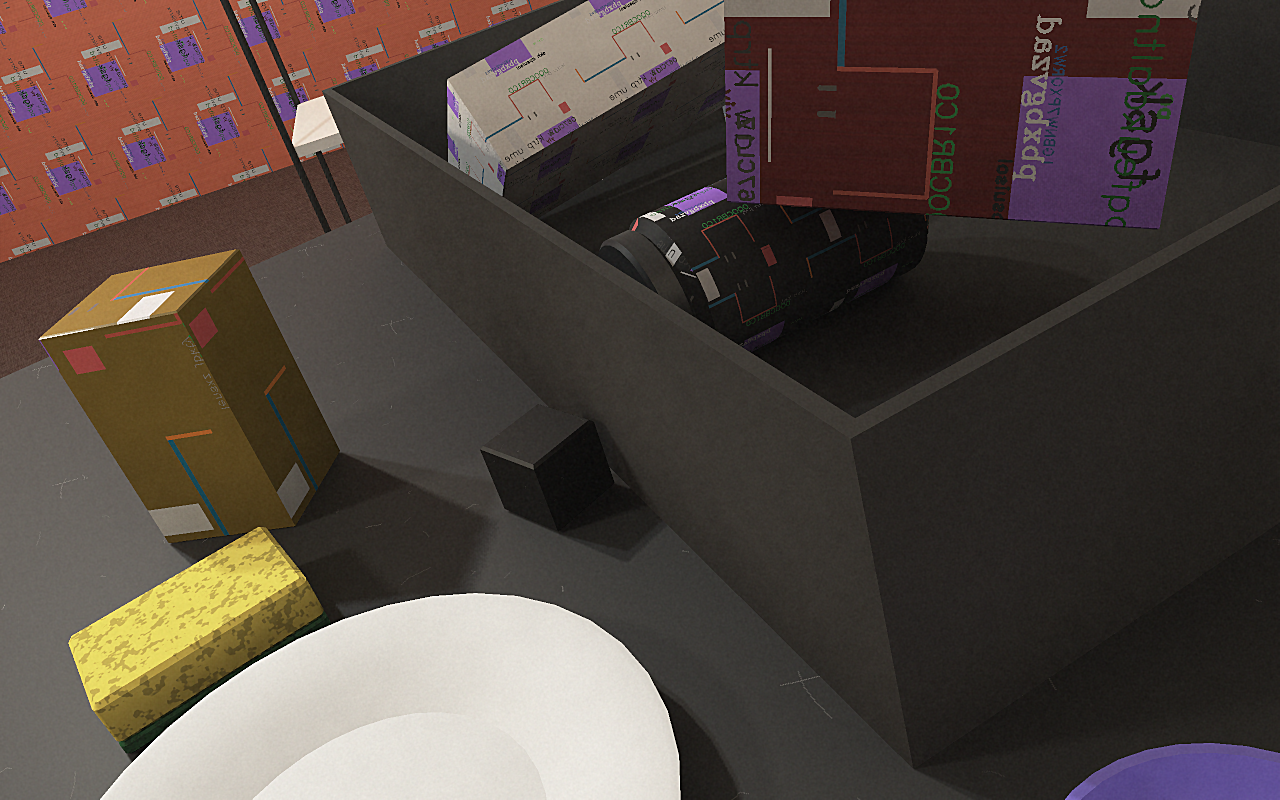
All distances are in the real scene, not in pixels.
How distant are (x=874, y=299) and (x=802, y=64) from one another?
15.3 cm

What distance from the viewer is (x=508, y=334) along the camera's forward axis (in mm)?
547

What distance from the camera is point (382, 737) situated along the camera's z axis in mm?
371

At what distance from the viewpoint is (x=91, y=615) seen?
48.9 cm

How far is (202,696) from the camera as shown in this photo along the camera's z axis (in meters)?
0.412

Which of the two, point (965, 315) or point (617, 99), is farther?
point (617, 99)

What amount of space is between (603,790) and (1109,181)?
285 millimetres

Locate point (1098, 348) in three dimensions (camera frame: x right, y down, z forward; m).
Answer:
(0.119, -0.013, 0.278)

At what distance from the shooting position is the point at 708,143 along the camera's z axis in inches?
31.33

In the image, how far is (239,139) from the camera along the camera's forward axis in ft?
12.295

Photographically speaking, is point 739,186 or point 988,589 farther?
point 739,186

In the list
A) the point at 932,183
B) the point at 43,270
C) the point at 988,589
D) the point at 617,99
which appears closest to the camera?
the point at 988,589

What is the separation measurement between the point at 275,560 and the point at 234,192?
3605mm

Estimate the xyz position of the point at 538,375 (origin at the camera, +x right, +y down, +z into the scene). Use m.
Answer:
(-0.050, -0.012, 0.527)

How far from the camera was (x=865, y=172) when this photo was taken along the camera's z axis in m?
0.432

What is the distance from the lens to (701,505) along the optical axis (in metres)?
0.380

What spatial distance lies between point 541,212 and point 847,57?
350mm
